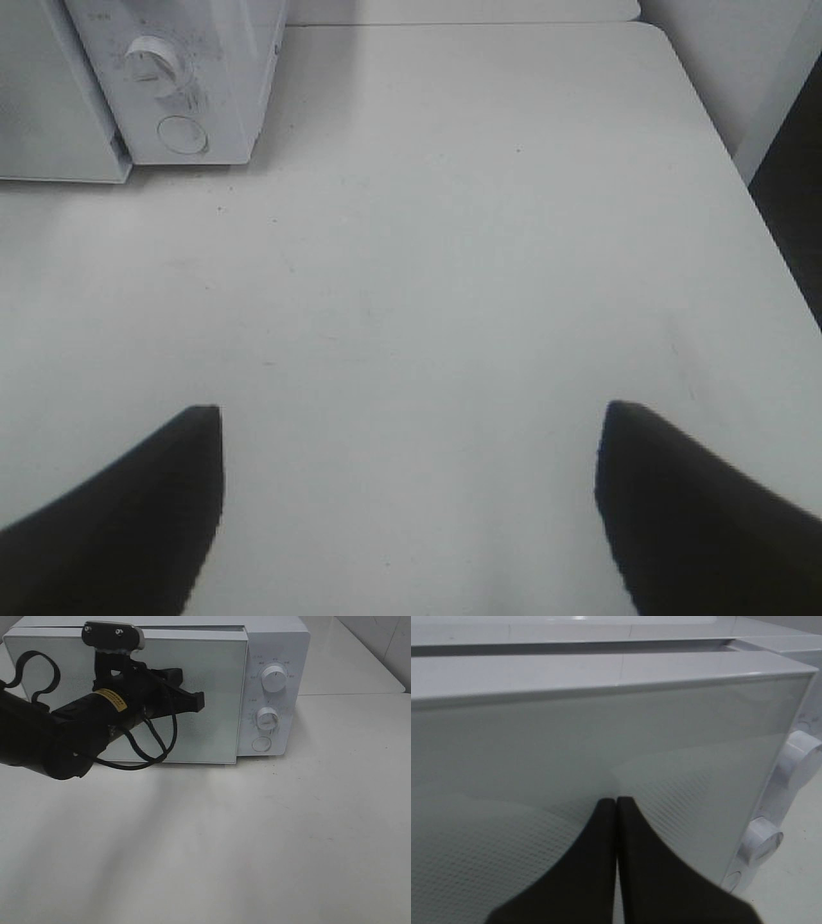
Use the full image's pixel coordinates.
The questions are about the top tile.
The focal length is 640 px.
The direct distance between the point at 114,363 and the microwave at 194,65 works out to 21.0 cm.
The point at 399,170 and the point at 355,291 sit about 13.5 cm from each other.
The camera is separated from the microwave at 194,65 by 45.0 cm.
Of the point at 399,170 and the point at 76,91, the one with the larger depth is the point at 399,170.
The depth of the point at 355,291 is 45.2 cm.
Relative to the camera, the point at 98,216 sits at a depth of 50.2 cm.
